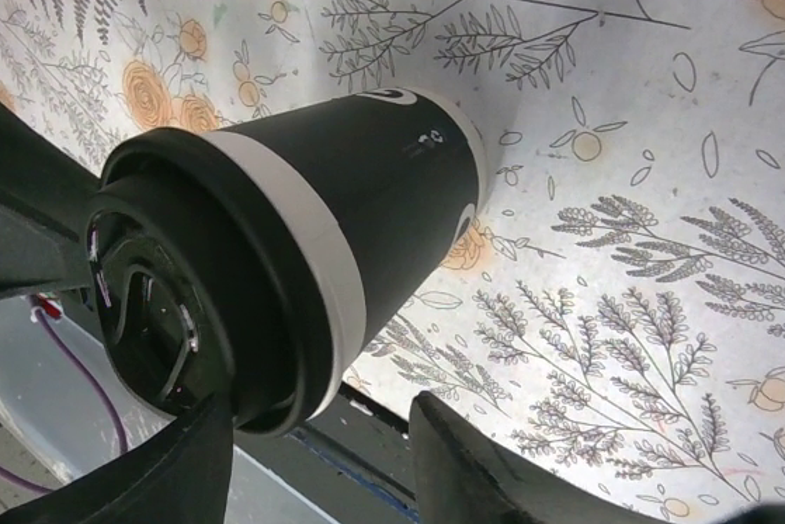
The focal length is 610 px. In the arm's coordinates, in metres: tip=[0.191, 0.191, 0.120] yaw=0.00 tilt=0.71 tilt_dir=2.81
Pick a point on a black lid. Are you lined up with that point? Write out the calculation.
Black lid: pixel (195, 333)
Going straight down, the gripper lands at: (326, 391)
Offset right in the picture ≈ -0.027 m
Offset up in the picture ≈ 0.015 m
Picture right, in the arm's axes = (cos(yaw), sin(yaw)) = (cos(0.00), sin(0.00)) = (1.000, 0.000)
Picture up, in the arm's axes = (-sin(yaw), cos(yaw)) = (0.000, 1.000)
Move = offset right × picture right + offset up × picture up = -0.027 × (1.000, 0.000) + 0.015 × (0.000, 1.000) = (-0.027, 0.015) m
Goal = tip + move = (0.191, 0.191) + (-0.027, 0.015) = (0.164, 0.206) m
Length of the move = √((-0.027)² + 0.015²) = 0.031 m
Lined up (within 0.02 m)? 0.031 ≥ 0.02, so no
